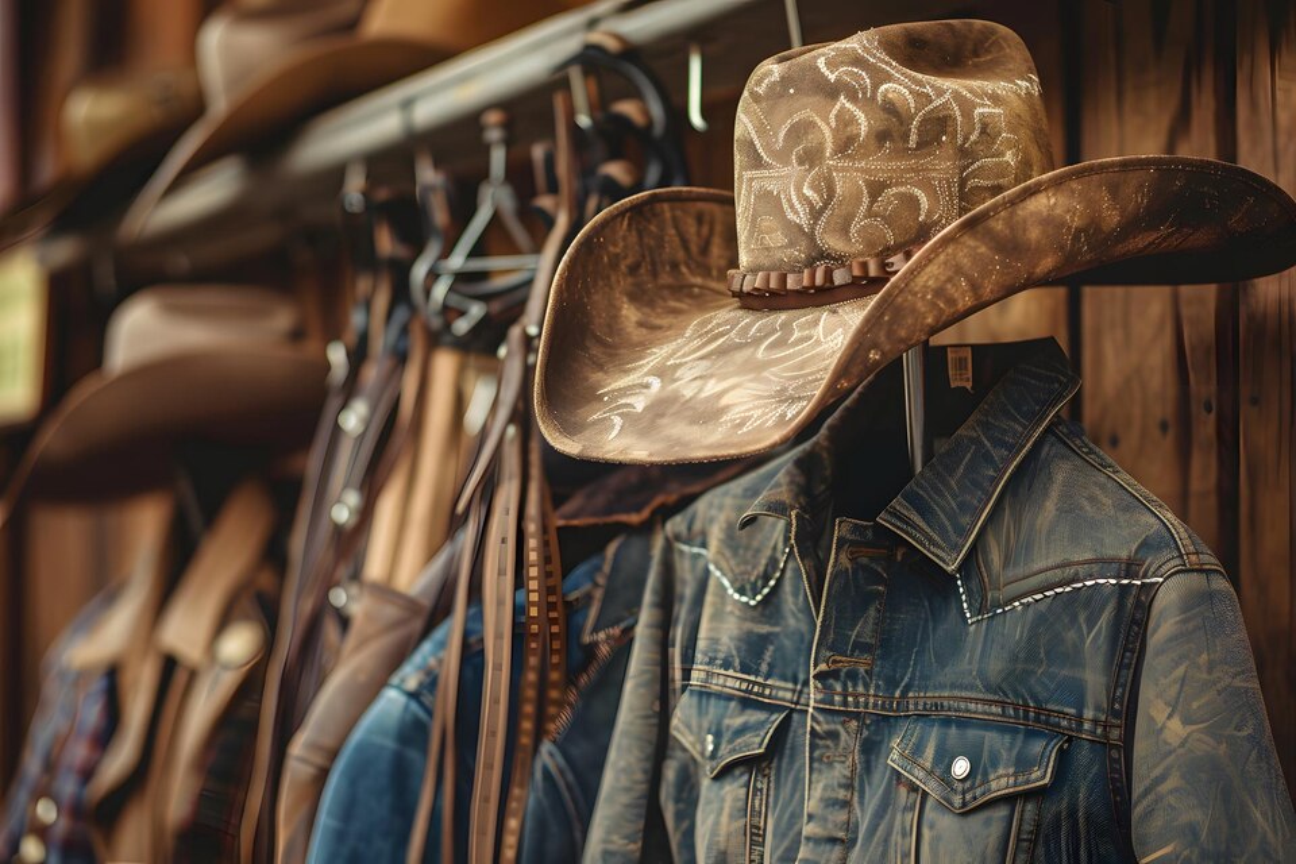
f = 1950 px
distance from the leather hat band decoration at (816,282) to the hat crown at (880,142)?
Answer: 0.090 metres
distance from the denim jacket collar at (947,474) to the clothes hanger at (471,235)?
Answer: 0.578 metres
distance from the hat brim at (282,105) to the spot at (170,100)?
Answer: 0.465 metres
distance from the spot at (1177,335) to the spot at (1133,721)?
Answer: 0.346 metres
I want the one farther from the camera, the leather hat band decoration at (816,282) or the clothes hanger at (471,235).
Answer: The clothes hanger
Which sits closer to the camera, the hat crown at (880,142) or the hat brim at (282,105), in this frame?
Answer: The hat crown
